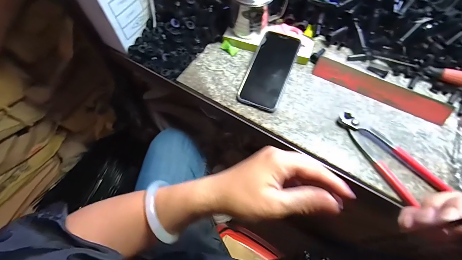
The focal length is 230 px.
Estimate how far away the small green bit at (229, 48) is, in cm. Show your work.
Edge pixels: (221, 43), (237, 53)
Actual size across the view ≈ 3.7 cm
Apparent size = √((237 - 221)² + (53 - 43)²) = 19 px
Depth = focal length · actual size / apparent size = 230 · 3.7 / 19 = 44.8 cm
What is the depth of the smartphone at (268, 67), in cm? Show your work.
Edge pixels: (284, 34), (254, 106)
Actual size across the view ≈ 14.5 cm
Apparent size = √((284 - 254)² + (106 - 34)²) = 78 px
Depth = focal length · actual size / apparent size = 230 · 14.5 / 78 = 42.8 cm
